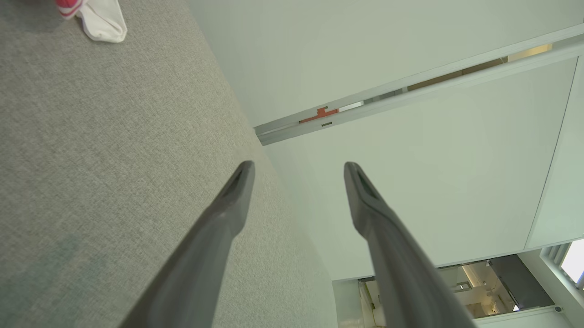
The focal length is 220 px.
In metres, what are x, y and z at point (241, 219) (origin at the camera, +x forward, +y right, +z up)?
(0.086, -0.019, -0.025)

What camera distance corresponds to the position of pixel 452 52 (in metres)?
0.60

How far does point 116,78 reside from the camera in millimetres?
178

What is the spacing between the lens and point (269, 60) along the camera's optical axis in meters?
0.65

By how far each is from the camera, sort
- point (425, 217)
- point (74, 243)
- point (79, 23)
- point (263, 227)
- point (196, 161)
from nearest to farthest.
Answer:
point (74, 243) < point (79, 23) < point (196, 161) < point (263, 227) < point (425, 217)

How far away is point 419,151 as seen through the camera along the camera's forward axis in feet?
2.52

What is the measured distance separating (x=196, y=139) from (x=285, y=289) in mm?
293

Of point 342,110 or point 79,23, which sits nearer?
point 79,23

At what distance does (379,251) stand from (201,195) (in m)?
0.21

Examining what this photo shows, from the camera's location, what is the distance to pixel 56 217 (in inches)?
4.77

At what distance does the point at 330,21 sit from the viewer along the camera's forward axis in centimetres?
58.5

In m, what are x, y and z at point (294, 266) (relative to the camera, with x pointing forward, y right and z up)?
(0.452, 0.008, -0.226)

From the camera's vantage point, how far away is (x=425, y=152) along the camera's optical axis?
2.526 feet

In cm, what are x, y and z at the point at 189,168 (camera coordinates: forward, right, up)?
(22.9, -10.6, -1.3)

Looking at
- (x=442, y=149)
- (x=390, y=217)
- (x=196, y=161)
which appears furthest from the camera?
(x=442, y=149)

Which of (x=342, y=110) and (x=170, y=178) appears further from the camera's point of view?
(x=342, y=110)

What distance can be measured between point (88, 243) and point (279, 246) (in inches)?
11.96

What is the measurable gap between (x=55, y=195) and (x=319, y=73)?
2.093 feet

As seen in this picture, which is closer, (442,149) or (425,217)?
(442,149)

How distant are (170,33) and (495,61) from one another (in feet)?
2.68

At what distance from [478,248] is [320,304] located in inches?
36.90

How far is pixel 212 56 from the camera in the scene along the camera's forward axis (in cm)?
35.7

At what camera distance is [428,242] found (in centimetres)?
101.1
